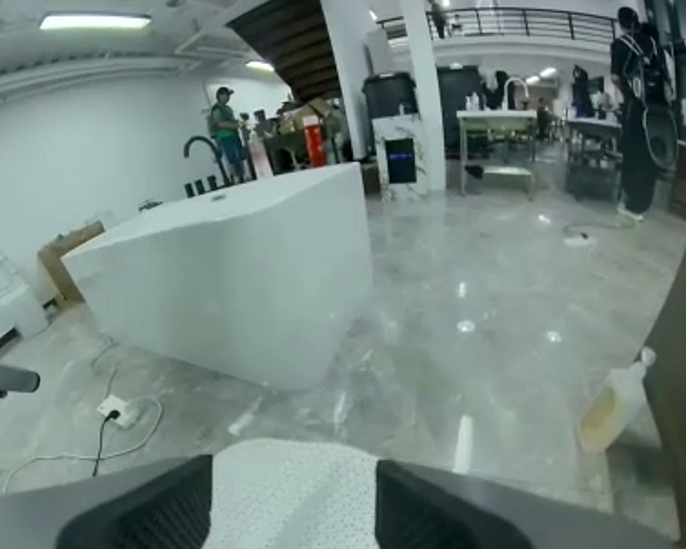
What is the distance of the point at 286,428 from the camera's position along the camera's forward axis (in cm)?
68.5

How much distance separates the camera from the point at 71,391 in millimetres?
867

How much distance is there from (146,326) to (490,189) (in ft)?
10.84

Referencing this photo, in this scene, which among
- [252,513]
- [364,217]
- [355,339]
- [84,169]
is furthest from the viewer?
[84,169]

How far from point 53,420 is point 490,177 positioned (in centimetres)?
407.7

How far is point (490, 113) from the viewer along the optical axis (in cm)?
228.4

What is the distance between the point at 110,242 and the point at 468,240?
1.87 meters

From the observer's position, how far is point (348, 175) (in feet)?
3.29

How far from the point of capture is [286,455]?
0.60 meters

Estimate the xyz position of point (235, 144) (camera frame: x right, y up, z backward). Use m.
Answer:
(-1.551, 2.039, -3.894)

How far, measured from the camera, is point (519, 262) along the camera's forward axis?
4.591 ft

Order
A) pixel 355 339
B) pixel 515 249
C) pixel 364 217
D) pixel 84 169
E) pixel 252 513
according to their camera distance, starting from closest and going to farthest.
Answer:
1. pixel 252 513
2. pixel 355 339
3. pixel 364 217
4. pixel 515 249
5. pixel 84 169

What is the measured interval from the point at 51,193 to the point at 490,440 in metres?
4.21

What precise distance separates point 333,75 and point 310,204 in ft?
15.56

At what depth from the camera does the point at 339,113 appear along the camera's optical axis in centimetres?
355.0

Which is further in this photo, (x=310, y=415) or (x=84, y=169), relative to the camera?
(x=84, y=169)

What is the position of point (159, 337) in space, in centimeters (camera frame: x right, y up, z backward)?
(-77.6, -24.6, -97.6)

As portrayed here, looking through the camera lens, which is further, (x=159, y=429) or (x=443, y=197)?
(x=443, y=197)

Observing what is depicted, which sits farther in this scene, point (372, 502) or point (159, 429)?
point (159, 429)

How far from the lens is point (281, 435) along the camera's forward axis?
66.3 centimetres

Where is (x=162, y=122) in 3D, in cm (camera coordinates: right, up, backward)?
(-261.8, 247.2, -351.6)

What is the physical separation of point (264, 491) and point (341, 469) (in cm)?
19.8

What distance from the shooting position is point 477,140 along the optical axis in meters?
2.94
